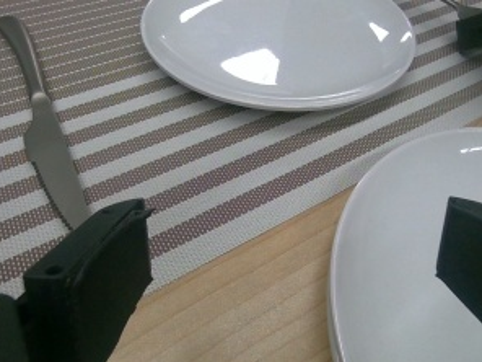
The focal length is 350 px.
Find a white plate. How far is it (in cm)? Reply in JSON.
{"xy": [274, 54], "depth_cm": 25.9}
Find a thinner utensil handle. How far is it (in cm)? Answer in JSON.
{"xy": [10, 26], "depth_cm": 26.0}
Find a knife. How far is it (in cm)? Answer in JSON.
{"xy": [48, 154], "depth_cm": 19.3}
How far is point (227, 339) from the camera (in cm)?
14.6
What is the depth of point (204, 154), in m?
0.205
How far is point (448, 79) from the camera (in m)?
0.259
